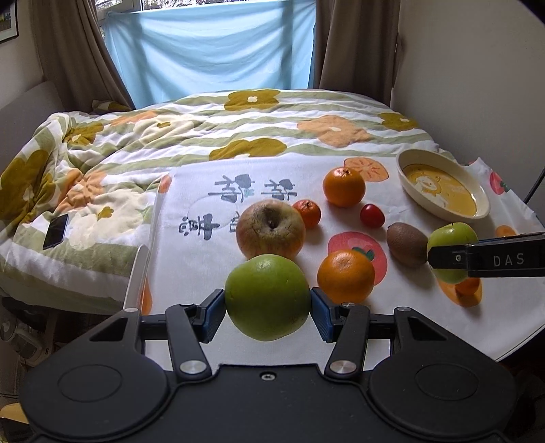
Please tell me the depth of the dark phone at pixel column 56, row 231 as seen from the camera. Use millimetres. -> 568 mm
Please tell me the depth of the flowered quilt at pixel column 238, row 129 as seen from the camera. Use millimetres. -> 920 mm
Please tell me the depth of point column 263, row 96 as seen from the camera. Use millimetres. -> 1125 mm
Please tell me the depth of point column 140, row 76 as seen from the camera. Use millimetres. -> 1239 mm
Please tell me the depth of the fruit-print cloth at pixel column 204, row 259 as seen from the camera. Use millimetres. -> 293 mm
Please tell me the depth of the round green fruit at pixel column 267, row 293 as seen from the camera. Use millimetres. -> 124 mm
